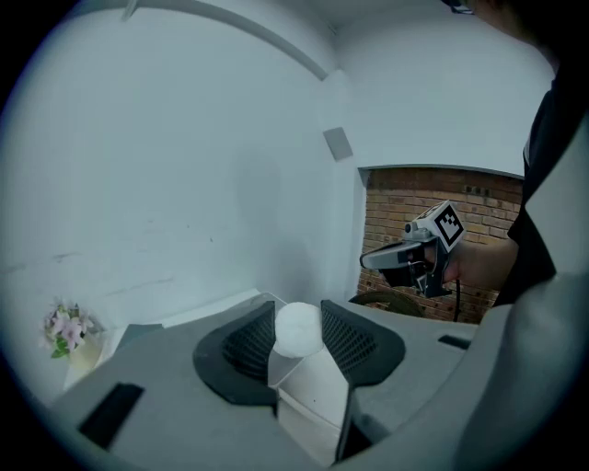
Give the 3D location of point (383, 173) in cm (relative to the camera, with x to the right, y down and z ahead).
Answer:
(64.5, -45.3, 87.3)

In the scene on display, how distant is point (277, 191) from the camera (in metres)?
0.640

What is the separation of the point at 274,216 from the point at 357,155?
0.711 meters

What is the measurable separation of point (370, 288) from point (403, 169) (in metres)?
0.971

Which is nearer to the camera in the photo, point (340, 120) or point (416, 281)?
point (416, 281)

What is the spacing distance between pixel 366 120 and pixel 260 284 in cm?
122.1

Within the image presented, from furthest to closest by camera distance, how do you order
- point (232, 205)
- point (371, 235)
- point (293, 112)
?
point (371, 235)
point (293, 112)
point (232, 205)

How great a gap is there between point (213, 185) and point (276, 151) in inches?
13.08

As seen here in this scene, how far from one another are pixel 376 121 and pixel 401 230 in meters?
0.765

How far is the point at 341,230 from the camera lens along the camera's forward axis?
3.203ft

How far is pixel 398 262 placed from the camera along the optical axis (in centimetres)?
19.0

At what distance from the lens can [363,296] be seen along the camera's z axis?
31.74 inches

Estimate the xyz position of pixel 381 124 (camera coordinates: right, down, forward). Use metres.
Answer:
(0.556, -0.715, 0.671)

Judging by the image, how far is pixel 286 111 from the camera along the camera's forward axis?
0.578 m

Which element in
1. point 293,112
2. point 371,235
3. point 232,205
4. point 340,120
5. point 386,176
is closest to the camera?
point 232,205

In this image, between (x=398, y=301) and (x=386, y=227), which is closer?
(x=398, y=301)

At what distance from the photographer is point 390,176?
841mm

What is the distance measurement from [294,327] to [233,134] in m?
0.626

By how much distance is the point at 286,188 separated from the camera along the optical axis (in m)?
0.673

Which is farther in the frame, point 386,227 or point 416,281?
point 386,227

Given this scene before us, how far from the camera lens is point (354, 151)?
81.2cm

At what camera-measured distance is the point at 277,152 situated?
59.7 cm

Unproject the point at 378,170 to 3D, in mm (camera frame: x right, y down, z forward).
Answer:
(620, -480, 892)
